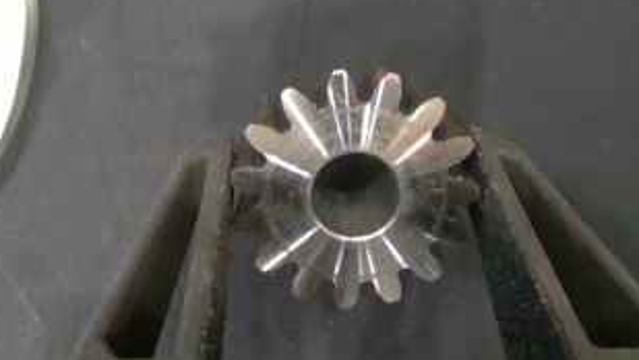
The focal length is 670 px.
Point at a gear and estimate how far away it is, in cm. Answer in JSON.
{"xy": [354, 187], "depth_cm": 11.9}
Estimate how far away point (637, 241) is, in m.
0.152
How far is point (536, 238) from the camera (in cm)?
9.2
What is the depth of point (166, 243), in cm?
9.5
